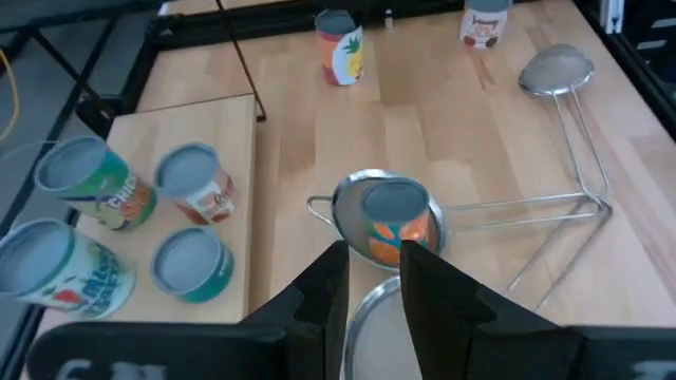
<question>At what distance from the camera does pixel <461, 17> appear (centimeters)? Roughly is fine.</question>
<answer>The camera is 56 cm from pixel <461, 17>.</answer>
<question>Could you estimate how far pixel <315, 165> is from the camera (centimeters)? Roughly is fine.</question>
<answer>I'd estimate 44 cm.</answer>
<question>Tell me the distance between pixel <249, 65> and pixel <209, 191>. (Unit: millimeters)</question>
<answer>321 mm</answer>
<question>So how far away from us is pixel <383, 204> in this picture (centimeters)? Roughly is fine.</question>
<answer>Roughly 33 cm.</answer>
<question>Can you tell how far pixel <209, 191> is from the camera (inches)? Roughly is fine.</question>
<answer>13 in.</answer>
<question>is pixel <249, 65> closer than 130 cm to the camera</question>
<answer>Yes.</answer>
